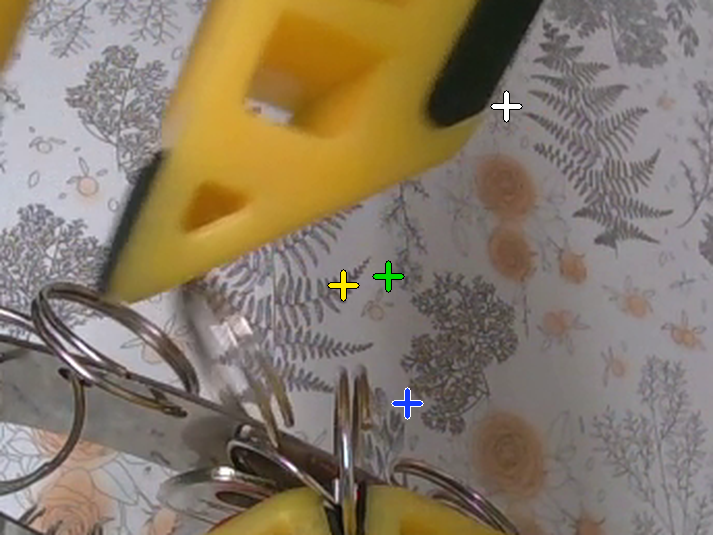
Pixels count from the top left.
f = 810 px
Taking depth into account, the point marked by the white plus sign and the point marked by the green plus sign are 144 millimeters apart.
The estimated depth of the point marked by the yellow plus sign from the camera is 386 millimeters.
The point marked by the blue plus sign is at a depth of 378 millimeters.
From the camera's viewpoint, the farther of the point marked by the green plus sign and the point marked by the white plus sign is the point marked by the white plus sign.
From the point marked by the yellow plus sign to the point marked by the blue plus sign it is 62 millimeters.
